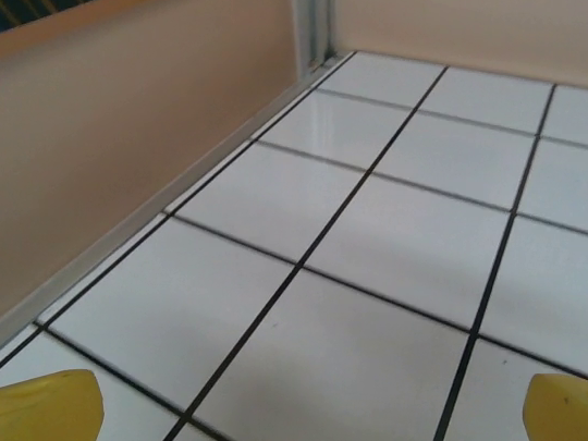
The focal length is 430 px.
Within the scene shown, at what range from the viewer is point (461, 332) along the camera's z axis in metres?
0.208

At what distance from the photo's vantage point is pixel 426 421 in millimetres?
177

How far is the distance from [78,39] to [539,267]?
316 millimetres

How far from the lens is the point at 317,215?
0.282 metres

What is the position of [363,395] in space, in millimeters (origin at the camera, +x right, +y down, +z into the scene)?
(31, 78, 188)

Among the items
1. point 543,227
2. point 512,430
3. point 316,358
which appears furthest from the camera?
point 543,227

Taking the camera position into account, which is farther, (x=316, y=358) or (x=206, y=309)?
(x=206, y=309)

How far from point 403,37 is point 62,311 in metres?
0.433

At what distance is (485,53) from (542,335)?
0.341 meters

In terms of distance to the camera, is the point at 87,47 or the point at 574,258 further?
the point at 87,47

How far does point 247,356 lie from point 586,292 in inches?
7.07

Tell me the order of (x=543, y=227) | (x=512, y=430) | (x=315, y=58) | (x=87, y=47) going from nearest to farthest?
1. (x=512, y=430)
2. (x=543, y=227)
3. (x=87, y=47)
4. (x=315, y=58)

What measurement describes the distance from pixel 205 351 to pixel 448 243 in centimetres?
15.1

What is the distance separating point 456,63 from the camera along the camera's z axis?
1.524ft

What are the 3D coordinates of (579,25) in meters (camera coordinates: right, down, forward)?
(0.260, -0.177, 0.386)

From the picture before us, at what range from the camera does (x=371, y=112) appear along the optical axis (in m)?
0.377

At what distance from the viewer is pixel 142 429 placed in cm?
18.4

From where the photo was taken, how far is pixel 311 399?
18.9 centimetres

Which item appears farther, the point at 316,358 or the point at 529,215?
the point at 529,215

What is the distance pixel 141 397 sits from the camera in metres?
0.195

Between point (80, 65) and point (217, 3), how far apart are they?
0.150 metres

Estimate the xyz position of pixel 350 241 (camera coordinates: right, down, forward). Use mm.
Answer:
(34, 13, 261)

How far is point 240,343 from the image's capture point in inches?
8.42
